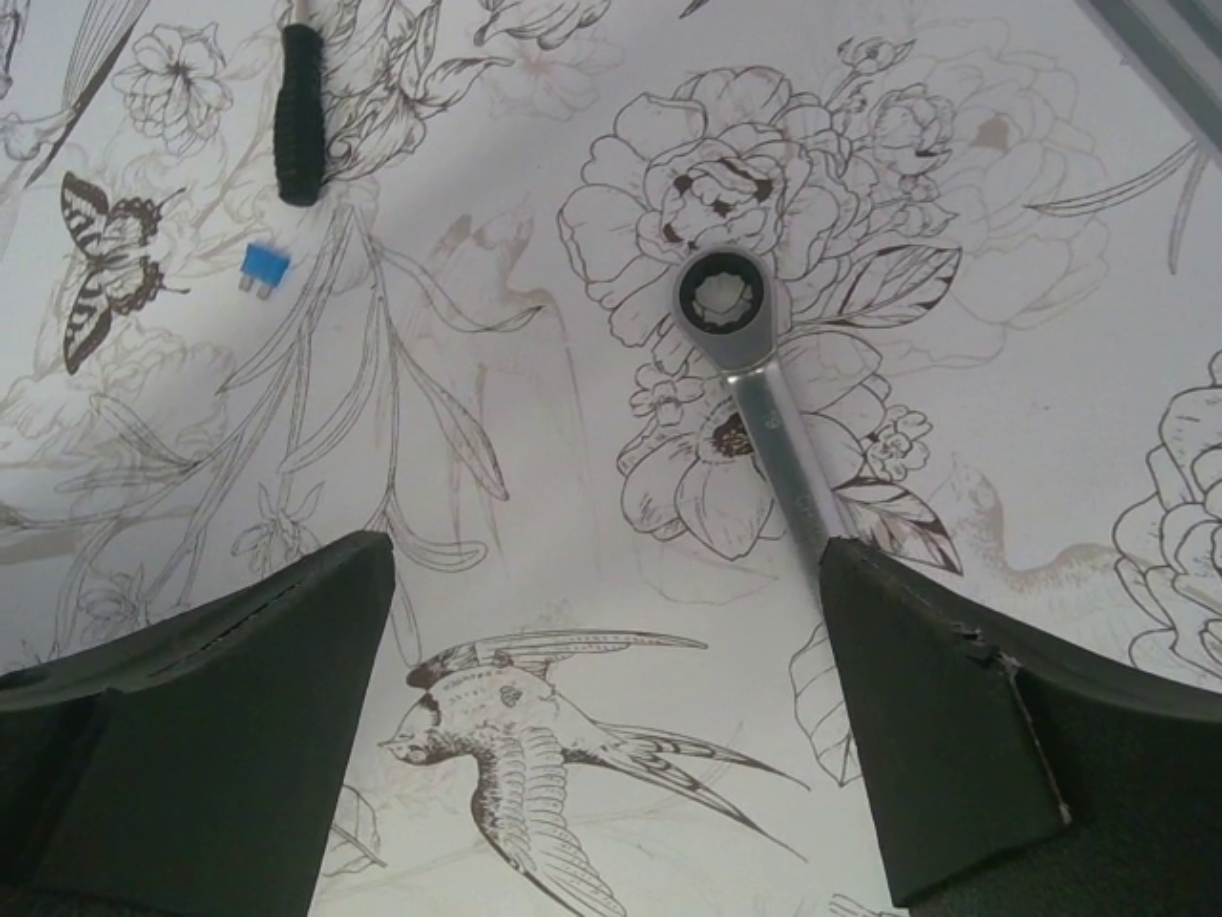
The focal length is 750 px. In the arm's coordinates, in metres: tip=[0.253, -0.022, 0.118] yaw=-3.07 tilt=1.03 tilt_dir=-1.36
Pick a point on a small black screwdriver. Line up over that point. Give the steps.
Small black screwdriver: at (298, 134)
Going straight down, the gripper lands at: (675, 558)
Offset right in the image ≈ -0.143 m
Offset up in the image ≈ 0.165 m
Image right, in the arm's axes = (cos(yaw), sin(yaw)) = (cos(-3.07), sin(-3.07)) = (-0.997, -0.072)
Image up, in the arm's axes = (-sin(yaw), cos(yaw)) = (0.072, -0.997)
Move = offset right × image right + offset up × image up = -0.143 × (-0.997, -0.072) + 0.165 × (0.072, -0.997) = (0.154, -0.154) m
Target = tip + move = (0.253, -0.022) + (0.154, -0.154) = (0.407, -0.176) m
Distance to move = √(0.154² + (-0.154)²) = 0.218 m
Already lined up (within 0.02 m)? 0.218 ≥ 0.02, so no
